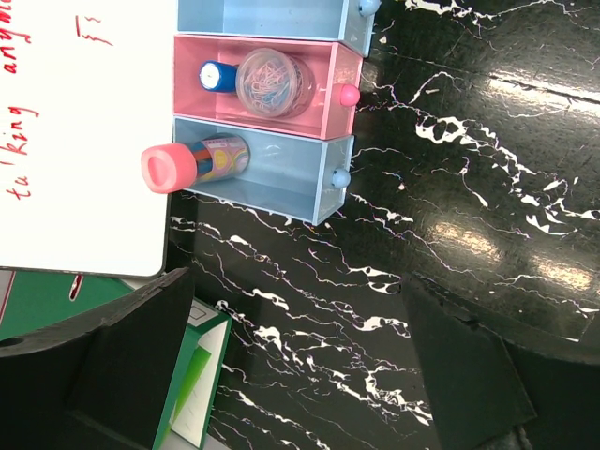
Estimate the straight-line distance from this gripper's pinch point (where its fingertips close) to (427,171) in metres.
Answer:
0.24

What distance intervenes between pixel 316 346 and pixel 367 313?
0.277ft

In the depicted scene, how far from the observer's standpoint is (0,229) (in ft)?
1.39

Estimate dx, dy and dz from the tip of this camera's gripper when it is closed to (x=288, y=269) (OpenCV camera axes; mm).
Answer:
(-14, 30, 290)

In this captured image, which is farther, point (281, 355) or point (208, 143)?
point (281, 355)

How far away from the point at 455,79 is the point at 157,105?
311 millimetres

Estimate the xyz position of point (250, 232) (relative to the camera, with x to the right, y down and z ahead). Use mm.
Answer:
(-62, 4, 448)

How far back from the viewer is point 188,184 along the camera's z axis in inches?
13.21

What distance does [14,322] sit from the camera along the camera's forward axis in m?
0.52

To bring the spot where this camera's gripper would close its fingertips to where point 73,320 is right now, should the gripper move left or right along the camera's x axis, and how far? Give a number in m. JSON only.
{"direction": "left", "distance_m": 0.054}

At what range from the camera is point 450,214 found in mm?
347

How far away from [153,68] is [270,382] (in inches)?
16.36

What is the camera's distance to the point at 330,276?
417 millimetres

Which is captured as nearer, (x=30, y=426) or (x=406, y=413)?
(x=30, y=426)

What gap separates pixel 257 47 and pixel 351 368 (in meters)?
0.36

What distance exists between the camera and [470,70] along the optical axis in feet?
1.02

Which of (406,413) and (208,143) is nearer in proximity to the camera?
(208,143)

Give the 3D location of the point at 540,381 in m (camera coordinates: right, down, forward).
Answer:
(0.042, 0.027, 0.064)

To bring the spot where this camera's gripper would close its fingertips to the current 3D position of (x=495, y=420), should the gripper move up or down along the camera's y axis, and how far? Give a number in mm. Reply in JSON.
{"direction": "down", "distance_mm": 22}

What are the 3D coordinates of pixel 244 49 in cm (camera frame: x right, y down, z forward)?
(-5.7, -17.7, 36.0)

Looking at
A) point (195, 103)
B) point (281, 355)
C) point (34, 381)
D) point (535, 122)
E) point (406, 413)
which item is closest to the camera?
point (34, 381)

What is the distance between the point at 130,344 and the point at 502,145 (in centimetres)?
32.7

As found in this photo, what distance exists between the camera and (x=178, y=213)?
0.49 m

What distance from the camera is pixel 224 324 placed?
49.5 cm

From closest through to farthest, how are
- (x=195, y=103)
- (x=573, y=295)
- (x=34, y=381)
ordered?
1. (x=34, y=381)
2. (x=573, y=295)
3. (x=195, y=103)

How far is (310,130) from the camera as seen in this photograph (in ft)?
1.13

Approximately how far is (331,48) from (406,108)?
9.3 cm
